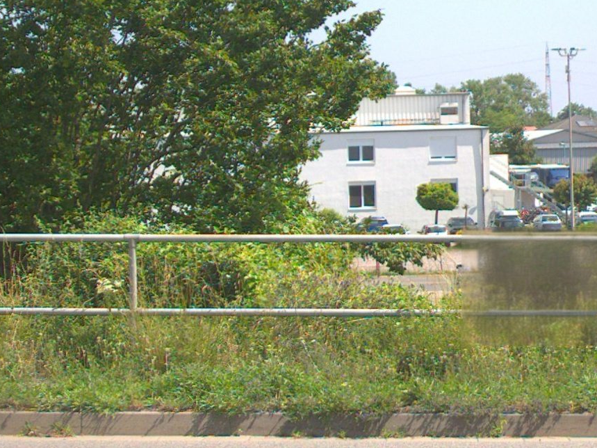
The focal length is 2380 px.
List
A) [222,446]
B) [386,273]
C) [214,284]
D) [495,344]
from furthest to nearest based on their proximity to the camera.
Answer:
1. [386,273]
2. [214,284]
3. [495,344]
4. [222,446]

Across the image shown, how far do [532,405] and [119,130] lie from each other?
7.61 meters

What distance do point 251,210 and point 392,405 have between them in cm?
707

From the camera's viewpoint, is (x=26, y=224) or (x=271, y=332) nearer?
(x=271, y=332)

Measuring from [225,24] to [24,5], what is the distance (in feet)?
10.3

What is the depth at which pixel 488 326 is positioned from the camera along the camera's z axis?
18.8 metres

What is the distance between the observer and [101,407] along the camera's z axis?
16224 mm

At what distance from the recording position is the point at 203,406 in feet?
53.2

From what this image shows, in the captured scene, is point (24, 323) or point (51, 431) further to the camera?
point (24, 323)

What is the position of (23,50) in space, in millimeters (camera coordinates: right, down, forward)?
(-2412, -1513, 21081)

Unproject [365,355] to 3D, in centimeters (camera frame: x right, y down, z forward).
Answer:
(54, 105, 1910)

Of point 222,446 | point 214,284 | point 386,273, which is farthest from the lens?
point 386,273

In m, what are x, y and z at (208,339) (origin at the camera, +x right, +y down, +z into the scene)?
(-0.71, 0.91, 19.10)

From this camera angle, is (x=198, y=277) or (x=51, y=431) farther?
(x=198, y=277)

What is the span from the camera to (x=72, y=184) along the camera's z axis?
842 inches

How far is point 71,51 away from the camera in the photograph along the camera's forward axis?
70.4 feet

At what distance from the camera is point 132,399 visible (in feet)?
53.5

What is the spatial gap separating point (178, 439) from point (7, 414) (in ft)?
3.86

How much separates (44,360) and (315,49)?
6.25 metres

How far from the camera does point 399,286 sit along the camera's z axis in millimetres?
20159

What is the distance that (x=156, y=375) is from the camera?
54.4 feet

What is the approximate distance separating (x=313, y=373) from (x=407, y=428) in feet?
2.88

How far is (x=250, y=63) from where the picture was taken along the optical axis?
21.7m
